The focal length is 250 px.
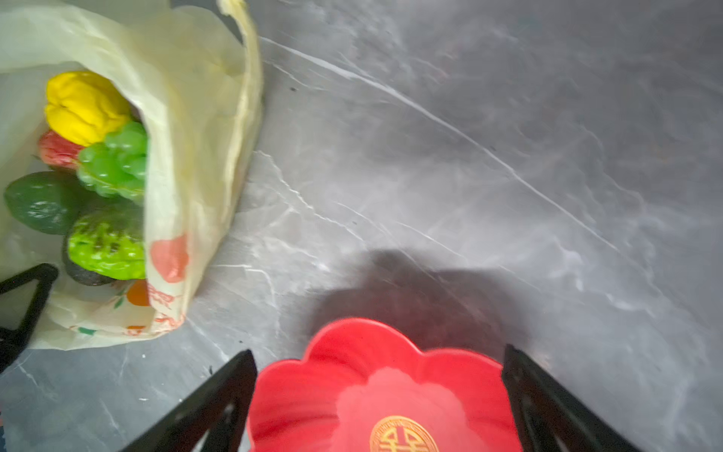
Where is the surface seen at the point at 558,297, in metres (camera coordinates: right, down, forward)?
(0.129, 0.050, 0.176)

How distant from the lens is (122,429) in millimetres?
328

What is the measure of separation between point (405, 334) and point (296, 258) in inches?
4.56

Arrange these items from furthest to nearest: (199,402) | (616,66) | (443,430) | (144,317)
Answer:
(144,317) > (443,430) > (616,66) > (199,402)

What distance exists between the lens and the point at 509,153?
0.591ft

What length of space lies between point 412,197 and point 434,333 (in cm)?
10.3

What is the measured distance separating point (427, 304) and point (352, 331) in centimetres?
6.4

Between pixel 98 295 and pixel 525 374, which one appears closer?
pixel 525 374

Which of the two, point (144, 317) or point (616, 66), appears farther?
point (144, 317)

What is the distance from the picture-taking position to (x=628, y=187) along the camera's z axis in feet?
0.530

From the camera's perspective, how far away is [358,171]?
21.3 centimetres

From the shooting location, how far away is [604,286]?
168mm

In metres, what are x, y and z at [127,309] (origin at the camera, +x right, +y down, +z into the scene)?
(-0.236, 0.080, 0.243)

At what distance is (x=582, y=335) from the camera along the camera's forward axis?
6.83 inches

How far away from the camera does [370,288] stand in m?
0.217

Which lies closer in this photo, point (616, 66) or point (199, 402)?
point (199, 402)

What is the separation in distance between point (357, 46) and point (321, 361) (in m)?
0.234

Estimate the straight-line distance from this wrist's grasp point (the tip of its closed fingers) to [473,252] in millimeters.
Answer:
125

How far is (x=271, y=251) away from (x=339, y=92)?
150 millimetres

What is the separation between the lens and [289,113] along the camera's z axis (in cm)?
22.9

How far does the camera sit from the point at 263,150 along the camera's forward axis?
0.240 m

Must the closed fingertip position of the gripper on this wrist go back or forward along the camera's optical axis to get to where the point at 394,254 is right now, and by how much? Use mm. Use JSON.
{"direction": "forward", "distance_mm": 113}

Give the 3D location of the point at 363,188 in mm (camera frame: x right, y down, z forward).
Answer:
(-7, -25, 213)

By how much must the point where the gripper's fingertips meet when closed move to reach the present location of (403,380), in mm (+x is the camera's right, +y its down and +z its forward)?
(25, 75, 117)

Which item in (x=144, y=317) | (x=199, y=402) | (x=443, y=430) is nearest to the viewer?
(x=199, y=402)

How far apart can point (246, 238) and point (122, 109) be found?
0.491 feet

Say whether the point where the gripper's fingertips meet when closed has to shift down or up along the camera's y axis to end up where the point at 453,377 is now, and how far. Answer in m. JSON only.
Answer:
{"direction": "down", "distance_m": 0.060}
